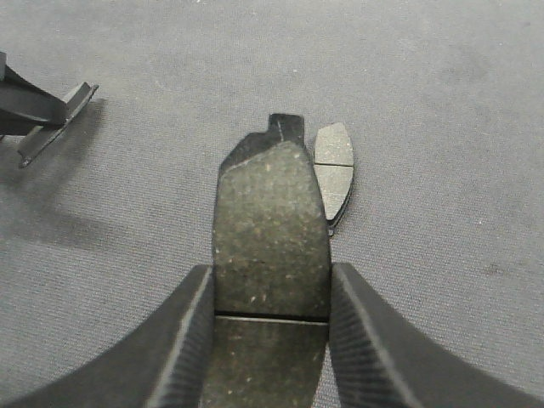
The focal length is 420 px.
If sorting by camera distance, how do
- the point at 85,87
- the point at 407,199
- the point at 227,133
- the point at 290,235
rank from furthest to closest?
the point at 85,87, the point at 227,133, the point at 407,199, the point at 290,235

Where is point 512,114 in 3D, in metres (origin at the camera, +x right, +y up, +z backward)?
(0.212, 0.068, -0.376)

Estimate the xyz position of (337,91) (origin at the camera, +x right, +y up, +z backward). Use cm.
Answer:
(6.3, 9.7, -41.1)

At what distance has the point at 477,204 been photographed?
0.327 m

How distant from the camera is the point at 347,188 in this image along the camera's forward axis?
1.077 feet

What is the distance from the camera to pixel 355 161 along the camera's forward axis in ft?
1.178

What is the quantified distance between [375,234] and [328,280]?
8.32 inches

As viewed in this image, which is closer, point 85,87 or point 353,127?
point 353,127

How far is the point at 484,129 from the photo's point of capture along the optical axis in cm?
36.9

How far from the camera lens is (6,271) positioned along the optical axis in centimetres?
32.7

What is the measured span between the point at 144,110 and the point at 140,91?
29mm

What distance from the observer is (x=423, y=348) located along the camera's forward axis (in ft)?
0.256

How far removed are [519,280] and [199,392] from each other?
26.9 cm

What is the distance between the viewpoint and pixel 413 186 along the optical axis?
0.341 metres

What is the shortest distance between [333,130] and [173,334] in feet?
0.991

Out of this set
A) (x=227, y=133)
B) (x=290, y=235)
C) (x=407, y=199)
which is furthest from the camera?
(x=227, y=133)

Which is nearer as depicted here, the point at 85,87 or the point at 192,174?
the point at 192,174

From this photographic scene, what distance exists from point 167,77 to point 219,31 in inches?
3.56

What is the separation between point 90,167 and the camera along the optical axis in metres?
0.377

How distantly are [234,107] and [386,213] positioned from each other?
17.8 centimetres

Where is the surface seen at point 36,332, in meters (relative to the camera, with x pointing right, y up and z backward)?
(-0.166, -0.100, -0.298)

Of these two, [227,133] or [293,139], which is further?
[227,133]

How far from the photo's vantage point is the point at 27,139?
1.207 ft
